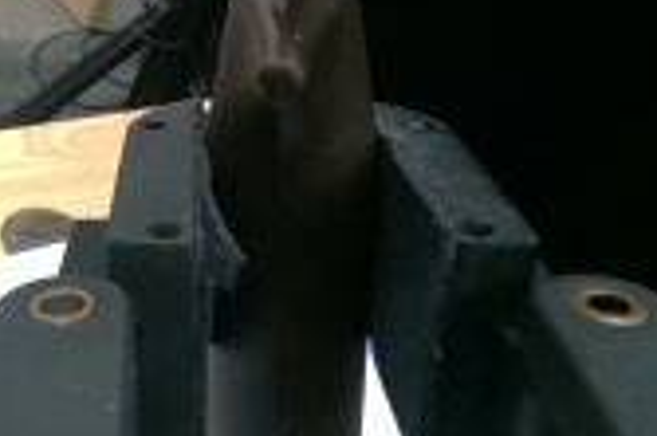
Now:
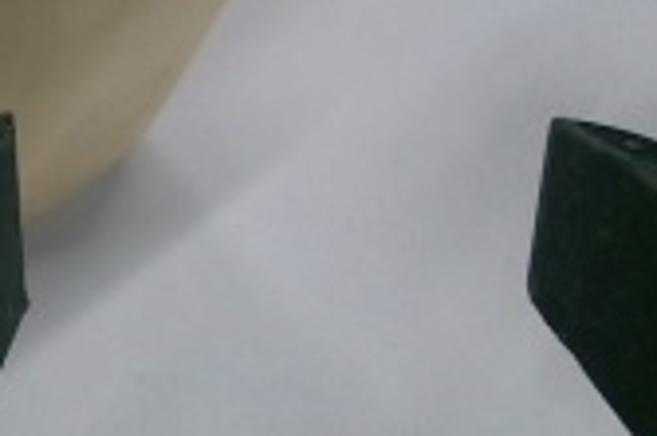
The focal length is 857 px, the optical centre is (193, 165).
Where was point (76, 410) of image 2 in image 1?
out of view
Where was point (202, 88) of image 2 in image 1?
out of view
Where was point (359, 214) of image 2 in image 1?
out of view
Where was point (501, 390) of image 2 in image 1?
out of view
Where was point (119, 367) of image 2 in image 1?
out of view
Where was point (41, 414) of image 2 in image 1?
out of view
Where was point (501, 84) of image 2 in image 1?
out of view
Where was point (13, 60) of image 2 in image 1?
out of view
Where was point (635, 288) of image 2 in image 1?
on the gripper
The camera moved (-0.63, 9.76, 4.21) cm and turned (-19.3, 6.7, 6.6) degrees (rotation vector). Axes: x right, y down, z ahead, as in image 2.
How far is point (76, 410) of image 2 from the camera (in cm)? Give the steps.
Match in image 1: out of view, so can't triangulate
Estimated depth ≈ 19.6 cm
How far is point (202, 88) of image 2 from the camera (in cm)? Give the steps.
Match in image 1: out of view, so can't triangulate
Estimated depth ≈ 27.3 cm
